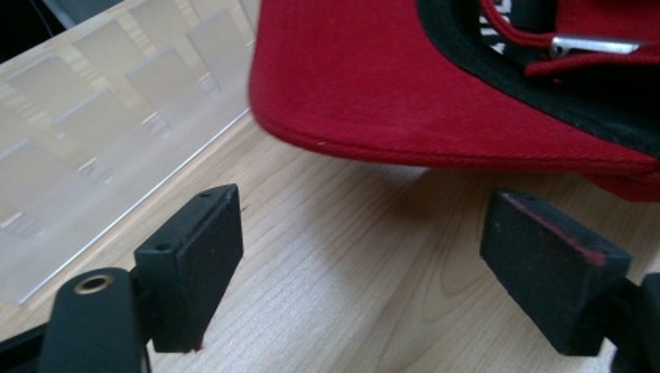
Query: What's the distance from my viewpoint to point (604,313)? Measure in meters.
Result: 0.066m
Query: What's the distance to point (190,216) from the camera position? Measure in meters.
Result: 0.079m
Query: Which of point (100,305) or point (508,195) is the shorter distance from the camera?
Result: Point (100,305)
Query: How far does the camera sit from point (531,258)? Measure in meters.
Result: 0.080m
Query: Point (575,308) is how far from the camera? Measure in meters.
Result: 0.068m
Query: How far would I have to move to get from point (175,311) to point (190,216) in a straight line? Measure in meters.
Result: 0.021m
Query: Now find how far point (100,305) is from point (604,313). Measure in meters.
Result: 0.093m
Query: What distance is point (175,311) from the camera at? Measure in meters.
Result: 0.068m
